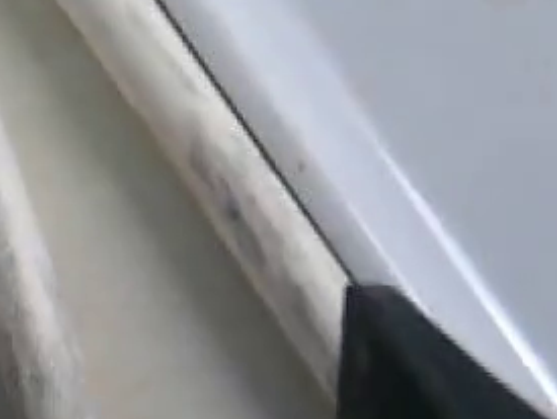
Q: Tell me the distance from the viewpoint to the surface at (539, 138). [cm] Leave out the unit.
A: 17.4
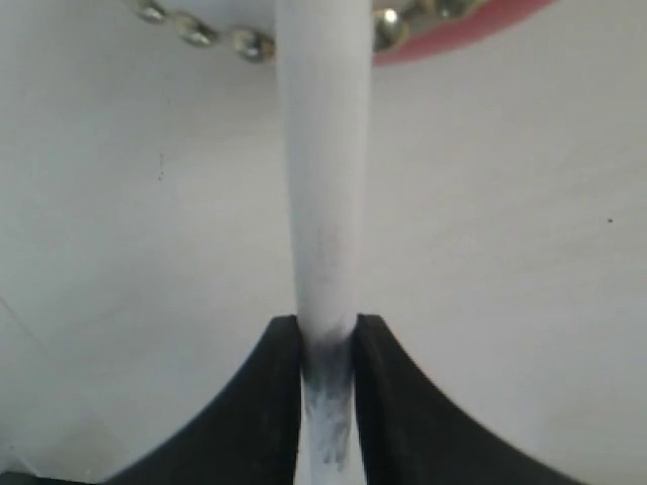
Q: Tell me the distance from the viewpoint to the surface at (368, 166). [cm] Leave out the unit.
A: 20.4
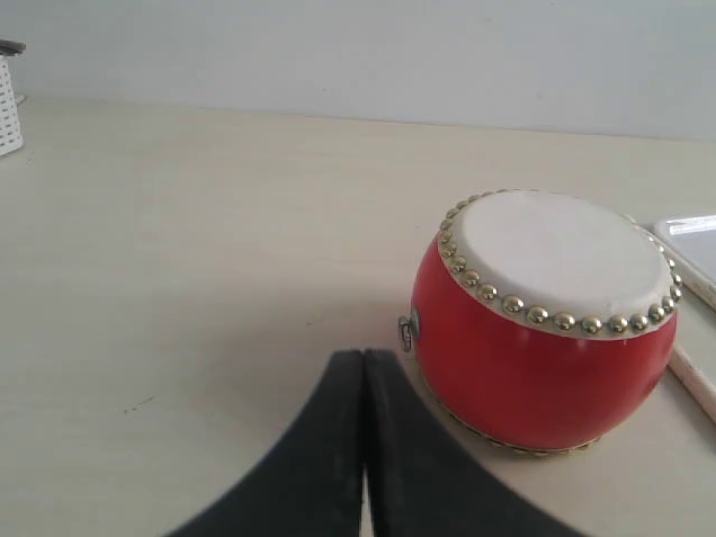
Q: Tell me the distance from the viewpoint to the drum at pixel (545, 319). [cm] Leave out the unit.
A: 23.6
